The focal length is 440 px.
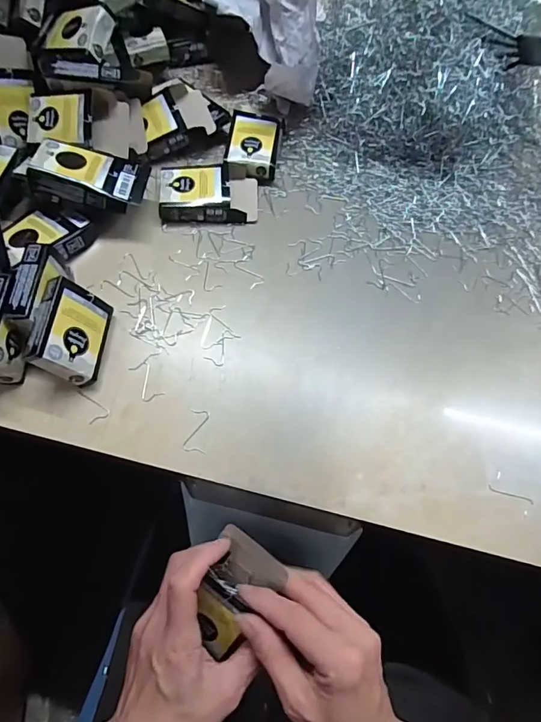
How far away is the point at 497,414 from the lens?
1.252 ft

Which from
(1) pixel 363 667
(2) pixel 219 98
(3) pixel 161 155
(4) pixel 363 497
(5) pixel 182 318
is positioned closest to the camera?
(1) pixel 363 667

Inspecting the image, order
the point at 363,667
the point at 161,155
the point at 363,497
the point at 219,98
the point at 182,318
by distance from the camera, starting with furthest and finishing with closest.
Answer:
the point at 219,98 > the point at 161,155 > the point at 182,318 > the point at 363,497 > the point at 363,667

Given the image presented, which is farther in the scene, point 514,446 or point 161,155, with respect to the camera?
point 161,155

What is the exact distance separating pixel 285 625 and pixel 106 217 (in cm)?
39.1

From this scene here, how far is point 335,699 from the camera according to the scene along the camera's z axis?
0.258 metres

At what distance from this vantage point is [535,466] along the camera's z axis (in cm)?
36.5

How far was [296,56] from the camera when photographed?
1.588ft

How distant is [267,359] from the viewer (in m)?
0.393

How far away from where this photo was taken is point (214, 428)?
0.366 meters

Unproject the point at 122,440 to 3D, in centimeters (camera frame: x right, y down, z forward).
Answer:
(-11.9, 6.4, 35.4)

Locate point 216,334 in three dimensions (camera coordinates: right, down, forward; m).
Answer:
(-0.050, -0.024, 0.402)

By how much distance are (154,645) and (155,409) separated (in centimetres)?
16.8

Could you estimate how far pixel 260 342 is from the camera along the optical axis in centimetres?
40.0

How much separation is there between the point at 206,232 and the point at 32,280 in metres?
0.171

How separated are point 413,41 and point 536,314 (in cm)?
30.2

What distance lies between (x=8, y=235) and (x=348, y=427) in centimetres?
35.4

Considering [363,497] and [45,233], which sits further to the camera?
[45,233]

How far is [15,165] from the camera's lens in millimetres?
422

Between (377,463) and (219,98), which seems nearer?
(377,463)

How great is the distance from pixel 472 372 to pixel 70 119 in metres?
0.450

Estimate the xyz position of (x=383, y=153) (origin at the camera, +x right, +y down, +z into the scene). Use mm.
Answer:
(127, -232, 492)

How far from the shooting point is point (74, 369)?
35.0 cm
